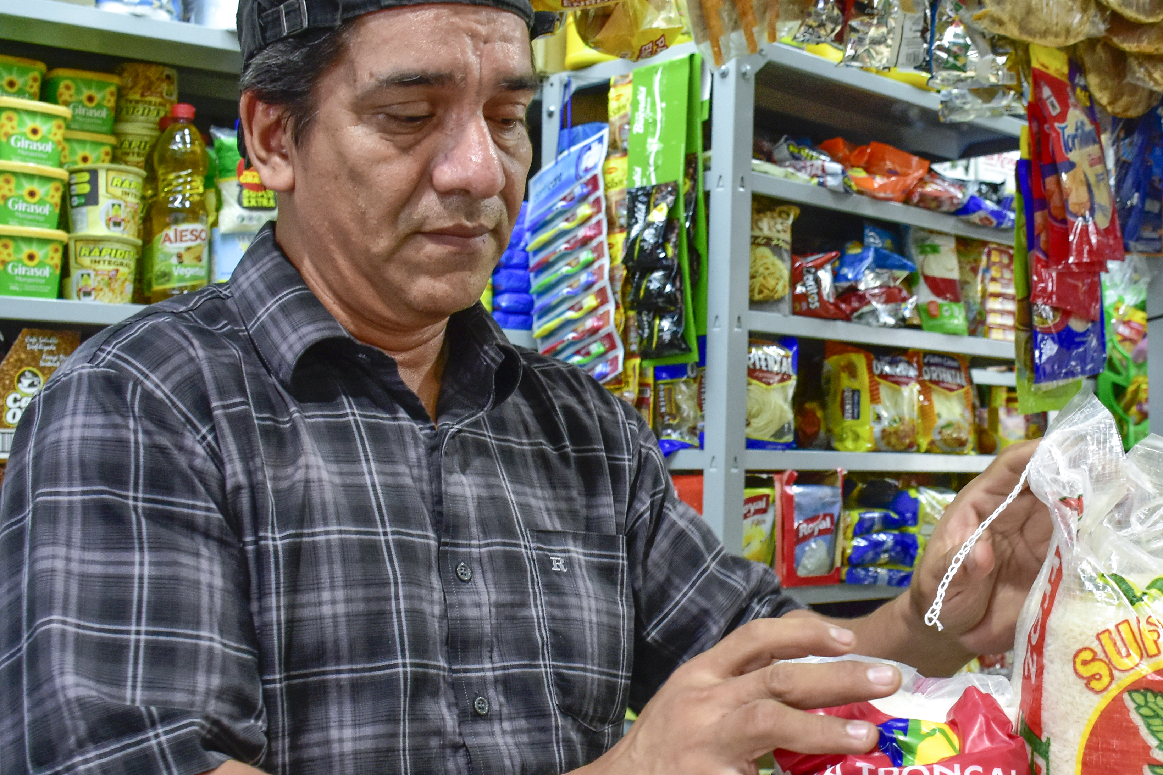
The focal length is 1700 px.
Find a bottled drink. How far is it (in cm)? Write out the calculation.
Pixel: (178, 207)
Opposite edges: (171, 297), (186, 103)
Span in the image = sqrt((186 - 171)^2 + (297 - 103)^2) = 195 px
Real span: about 27.3 cm
Distance = focal length * real span / span in the image = 1700 * 27.3 / 195 = 238.0 cm
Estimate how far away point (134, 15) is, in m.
2.272
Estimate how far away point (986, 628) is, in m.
1.452
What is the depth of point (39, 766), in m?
1.120
